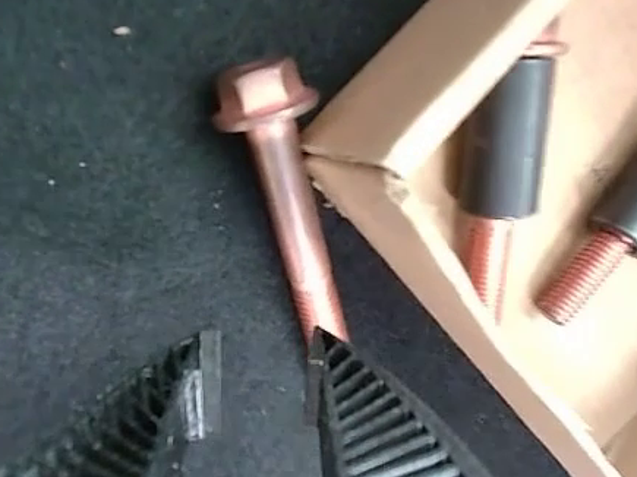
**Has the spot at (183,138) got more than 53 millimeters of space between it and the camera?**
Yes.

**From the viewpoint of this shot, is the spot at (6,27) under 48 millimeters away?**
No.

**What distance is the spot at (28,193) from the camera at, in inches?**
Its depth is about 4.5 inches.

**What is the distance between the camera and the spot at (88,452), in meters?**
0.092 meters.

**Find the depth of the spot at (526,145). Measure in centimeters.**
About 13.9 centimeters from the camera.

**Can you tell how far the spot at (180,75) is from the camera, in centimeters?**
That's 12.1 centimeters.

